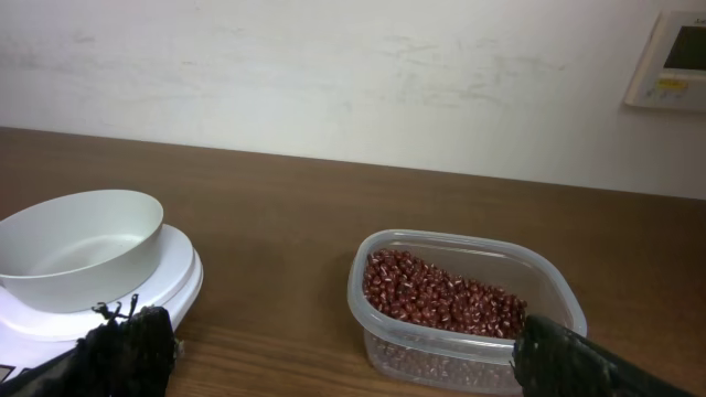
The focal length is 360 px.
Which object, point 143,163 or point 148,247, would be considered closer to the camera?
point 148,247

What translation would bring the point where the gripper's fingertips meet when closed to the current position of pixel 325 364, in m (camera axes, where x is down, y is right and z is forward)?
(0.096, -0.019, 0.184)

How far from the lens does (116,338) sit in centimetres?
7.3

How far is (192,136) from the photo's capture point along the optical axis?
0.654 metres

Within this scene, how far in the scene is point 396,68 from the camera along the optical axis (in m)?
0.551

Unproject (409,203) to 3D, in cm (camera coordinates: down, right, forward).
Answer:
(0.8, 8.5, 51.0)

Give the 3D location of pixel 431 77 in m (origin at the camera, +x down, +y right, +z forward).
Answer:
(-0.185, 0.126, 0.550)

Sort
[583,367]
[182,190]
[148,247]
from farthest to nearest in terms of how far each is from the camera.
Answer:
[182,190], [148,247], [583,367]

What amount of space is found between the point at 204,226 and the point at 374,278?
0.259 m

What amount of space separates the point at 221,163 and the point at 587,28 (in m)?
0.582

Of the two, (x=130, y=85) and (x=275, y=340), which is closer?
(x=275, y=340)

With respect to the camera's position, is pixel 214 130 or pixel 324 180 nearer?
pixel 324 180

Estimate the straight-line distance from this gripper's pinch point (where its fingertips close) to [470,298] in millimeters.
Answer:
208

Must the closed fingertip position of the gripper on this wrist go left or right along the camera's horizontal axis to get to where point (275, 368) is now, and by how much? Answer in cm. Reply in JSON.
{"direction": "left", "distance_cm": 5.7}

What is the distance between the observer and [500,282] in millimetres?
312

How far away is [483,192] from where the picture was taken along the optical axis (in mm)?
555

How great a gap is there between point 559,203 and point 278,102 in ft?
1.549

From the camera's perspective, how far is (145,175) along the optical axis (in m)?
0.547

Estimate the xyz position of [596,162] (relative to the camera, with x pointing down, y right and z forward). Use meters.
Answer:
(-0.057, 0.399, 0.575)

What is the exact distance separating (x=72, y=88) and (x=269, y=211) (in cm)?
48.5

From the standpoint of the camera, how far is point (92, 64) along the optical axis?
0.617 metres

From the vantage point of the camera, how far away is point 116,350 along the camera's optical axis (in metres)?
0.072

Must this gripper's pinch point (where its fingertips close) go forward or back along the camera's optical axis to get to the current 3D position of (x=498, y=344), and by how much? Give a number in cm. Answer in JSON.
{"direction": "forward", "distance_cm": 12.1}

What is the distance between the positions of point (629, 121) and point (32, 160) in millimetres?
942

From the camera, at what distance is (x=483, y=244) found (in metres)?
0.307

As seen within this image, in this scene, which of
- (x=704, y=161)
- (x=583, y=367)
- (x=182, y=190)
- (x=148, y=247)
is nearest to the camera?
(x=583, y=367)

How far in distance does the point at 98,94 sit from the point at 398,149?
549 millimetres
